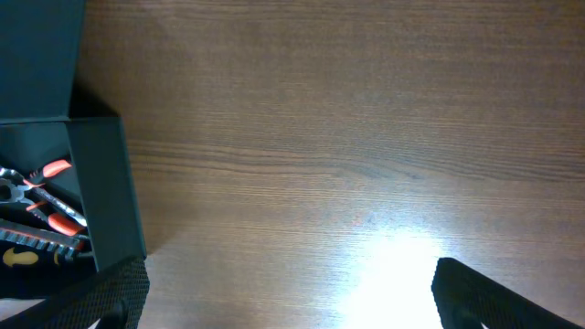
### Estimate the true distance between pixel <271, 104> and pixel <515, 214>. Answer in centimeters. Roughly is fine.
Approximately 32 cm.

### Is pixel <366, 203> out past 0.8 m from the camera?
nope

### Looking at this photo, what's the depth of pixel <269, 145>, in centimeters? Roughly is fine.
Pixel <269, 145> sits about 35 cm away.

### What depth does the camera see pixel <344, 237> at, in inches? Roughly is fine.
Approximately 15 in.

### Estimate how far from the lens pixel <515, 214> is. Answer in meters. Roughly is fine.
About 0.36 m.

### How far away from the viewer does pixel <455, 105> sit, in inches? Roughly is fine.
That's 13 in.

